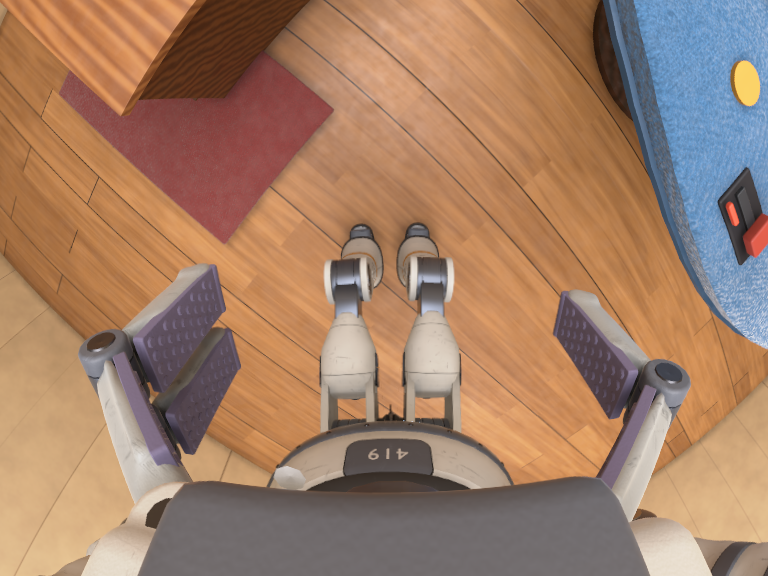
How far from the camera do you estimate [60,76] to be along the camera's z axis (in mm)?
872

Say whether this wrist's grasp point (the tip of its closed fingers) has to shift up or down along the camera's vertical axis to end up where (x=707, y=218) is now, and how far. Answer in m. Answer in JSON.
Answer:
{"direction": "up", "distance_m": 0.101}

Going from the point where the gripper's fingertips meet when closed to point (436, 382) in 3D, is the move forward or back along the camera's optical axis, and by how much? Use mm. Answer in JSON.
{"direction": "forward", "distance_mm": 514}

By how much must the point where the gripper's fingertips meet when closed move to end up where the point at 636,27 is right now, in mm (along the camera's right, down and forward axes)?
(276, -298, 155)

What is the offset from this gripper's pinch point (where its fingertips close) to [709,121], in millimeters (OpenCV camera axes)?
(391, -212, 181)

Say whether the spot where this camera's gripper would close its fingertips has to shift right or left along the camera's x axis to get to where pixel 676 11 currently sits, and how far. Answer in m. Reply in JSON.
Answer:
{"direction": "right", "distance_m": 0.327}

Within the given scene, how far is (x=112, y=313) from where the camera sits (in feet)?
4.267

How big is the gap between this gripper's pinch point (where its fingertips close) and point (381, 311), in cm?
114.0

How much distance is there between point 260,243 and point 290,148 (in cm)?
32.2

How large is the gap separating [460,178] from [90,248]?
4.508ft

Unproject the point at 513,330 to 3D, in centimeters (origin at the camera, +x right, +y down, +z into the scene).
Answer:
(45.9, 15.1, 129.9)

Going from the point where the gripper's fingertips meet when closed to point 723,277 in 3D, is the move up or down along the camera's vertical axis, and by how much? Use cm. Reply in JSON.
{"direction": "up", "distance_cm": 2.5}

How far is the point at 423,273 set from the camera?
746 millimetres

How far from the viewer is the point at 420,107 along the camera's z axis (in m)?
0.981

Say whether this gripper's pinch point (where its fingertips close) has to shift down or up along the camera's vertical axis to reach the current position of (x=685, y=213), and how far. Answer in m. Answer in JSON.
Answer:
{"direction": "up", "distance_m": 0.105}

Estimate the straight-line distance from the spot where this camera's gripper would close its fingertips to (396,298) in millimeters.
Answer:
1116

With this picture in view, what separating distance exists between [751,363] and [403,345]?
2.009 meters

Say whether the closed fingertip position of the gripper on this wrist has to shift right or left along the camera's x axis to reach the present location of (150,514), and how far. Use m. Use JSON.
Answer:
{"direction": "left", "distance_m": 0.035}

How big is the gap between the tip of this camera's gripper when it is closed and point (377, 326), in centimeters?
117.1

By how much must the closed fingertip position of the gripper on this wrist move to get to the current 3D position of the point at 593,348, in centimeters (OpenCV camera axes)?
(6.1, 0.8, -2.9)
